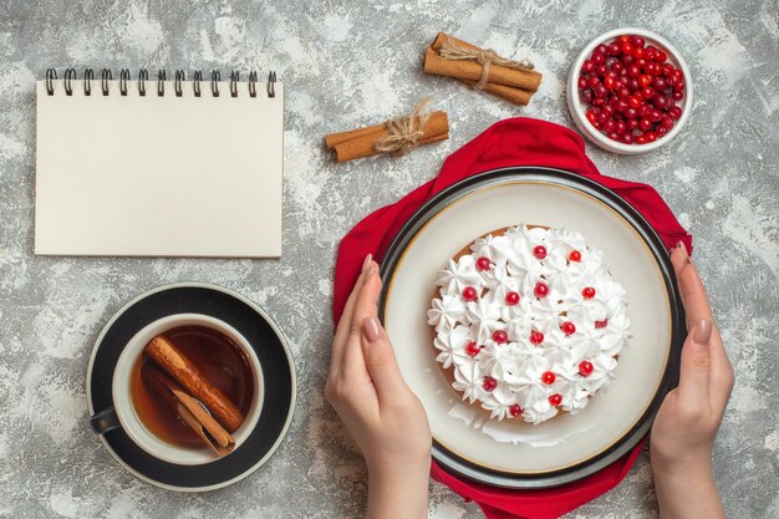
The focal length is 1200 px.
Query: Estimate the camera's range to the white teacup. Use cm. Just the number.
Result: 92.4
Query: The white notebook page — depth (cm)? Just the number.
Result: 99.8
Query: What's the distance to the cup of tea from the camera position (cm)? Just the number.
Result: 93.2
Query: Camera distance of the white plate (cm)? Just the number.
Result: 98.9
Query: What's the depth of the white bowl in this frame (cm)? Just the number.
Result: 101.0
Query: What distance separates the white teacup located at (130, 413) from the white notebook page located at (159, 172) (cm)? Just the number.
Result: 20.6
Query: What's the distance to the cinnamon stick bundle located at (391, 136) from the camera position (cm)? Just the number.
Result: 99.5
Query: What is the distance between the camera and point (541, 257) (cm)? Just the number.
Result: 93.6
